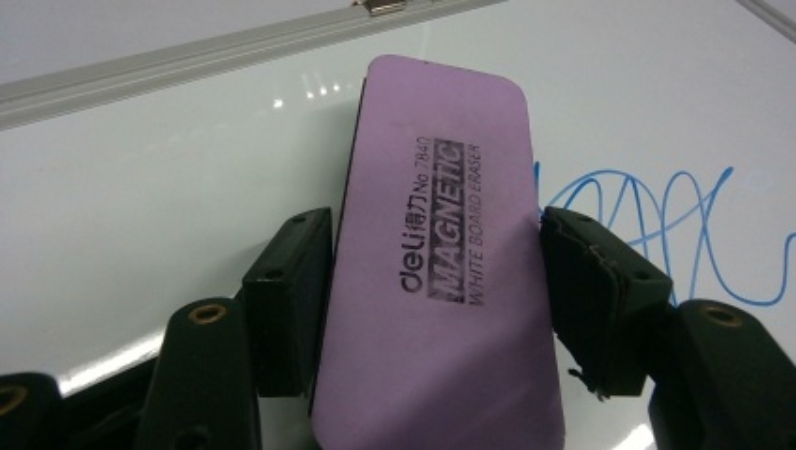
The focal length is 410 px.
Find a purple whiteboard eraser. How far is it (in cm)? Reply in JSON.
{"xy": [438, 375], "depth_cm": 7.6}
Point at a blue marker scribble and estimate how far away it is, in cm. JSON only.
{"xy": [586, 184], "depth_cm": 15.4}
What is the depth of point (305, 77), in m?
0.15
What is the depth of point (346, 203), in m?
0.09
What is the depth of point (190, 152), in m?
0.13
